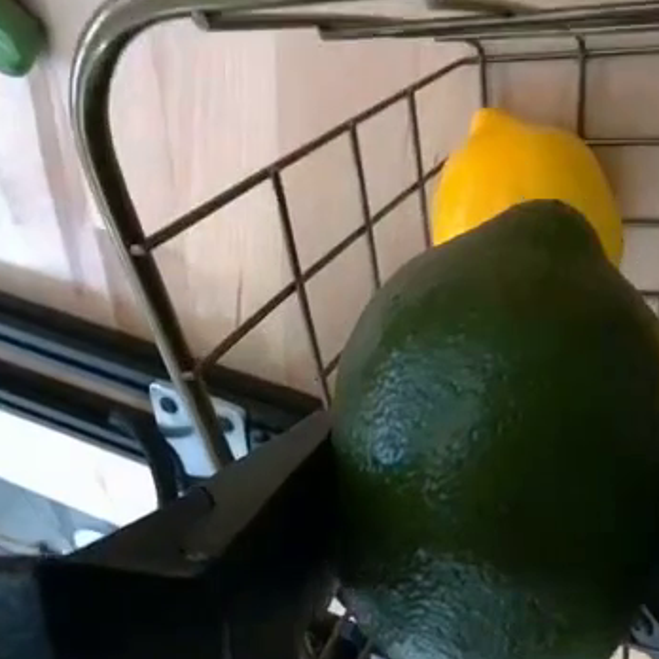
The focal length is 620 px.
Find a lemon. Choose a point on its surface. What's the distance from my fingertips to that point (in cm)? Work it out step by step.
Where the fingertips would meet: pixel (466, 441), depth: about 11.0 cm
Lemon: pixel (519, 163), depth: about 15.0 cm
Forward = object depth - fingertip depth = 15.0 - 11.0 = 4.0 cm
Right of the fingertips: about 1.7 cm
Down from the fingertips: about -6.1 cm
Straight-line distance = sqrt(forward^2 + right^2 + down^2) = sqrt(4.0^2 + 1.7^2 + (-6.1)^2) = 7.5 cm
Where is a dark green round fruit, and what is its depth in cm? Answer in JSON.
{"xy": [506, 434], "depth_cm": 7.3}
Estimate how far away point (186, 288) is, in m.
0.277
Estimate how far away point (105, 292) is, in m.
0.296
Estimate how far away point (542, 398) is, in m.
0.073
